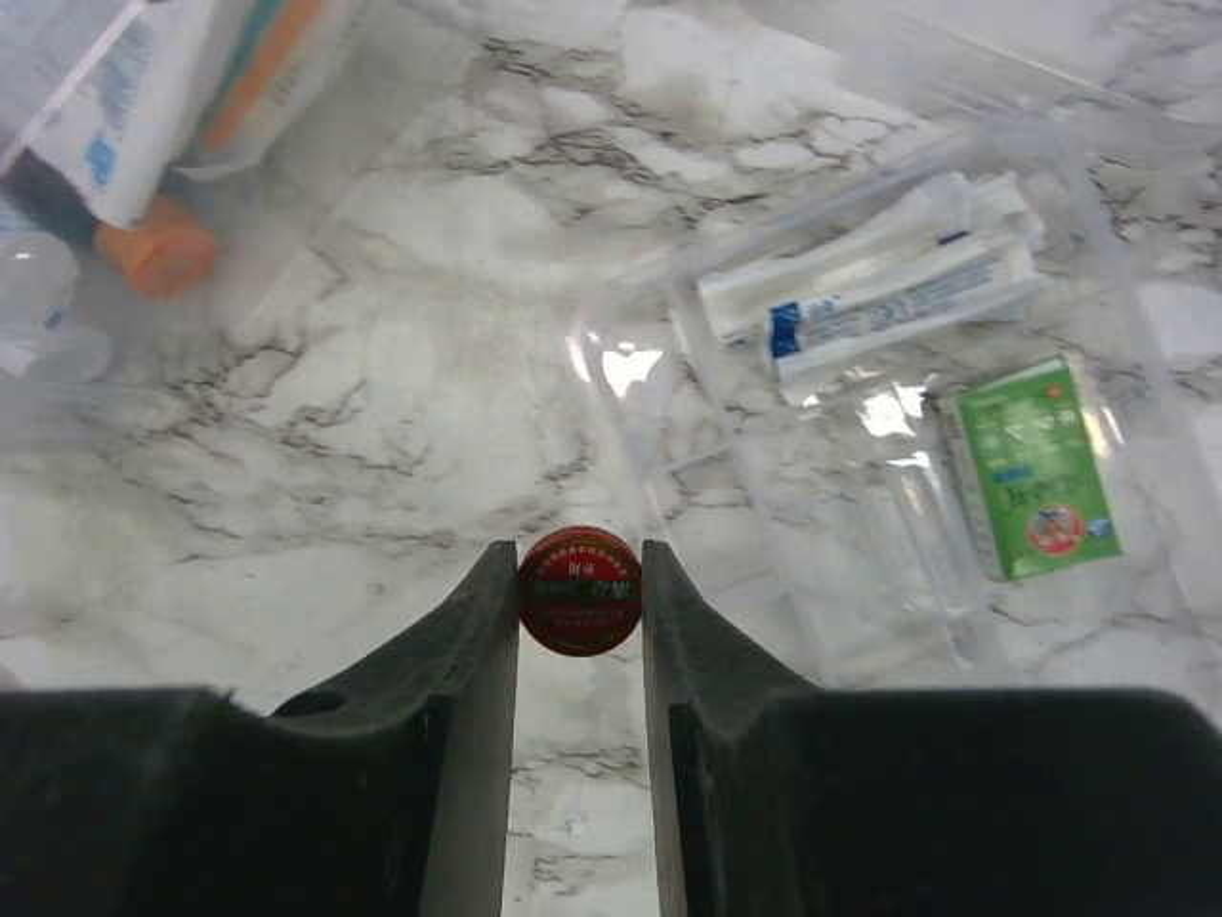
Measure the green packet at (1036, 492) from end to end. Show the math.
Real size ≈ 5.8 cm
Edges: (1007, 375), (1056, 569)
Size in the image = √((1056 - 1007)² + (569 - 375)²) = 200 px
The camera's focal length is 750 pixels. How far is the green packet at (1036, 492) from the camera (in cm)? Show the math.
Distance from the camera = focal length · real size / size in the image = 750 · 5.8 / 200 = 21.8 cm
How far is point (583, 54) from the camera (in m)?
0.243
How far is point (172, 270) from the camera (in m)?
0.231
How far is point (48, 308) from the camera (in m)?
0.203
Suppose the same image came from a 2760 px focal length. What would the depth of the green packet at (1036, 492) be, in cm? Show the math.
Distance from the camera = focal length · real size / size in the image = 2760 · 5.8 / 200 = 80.0 cm
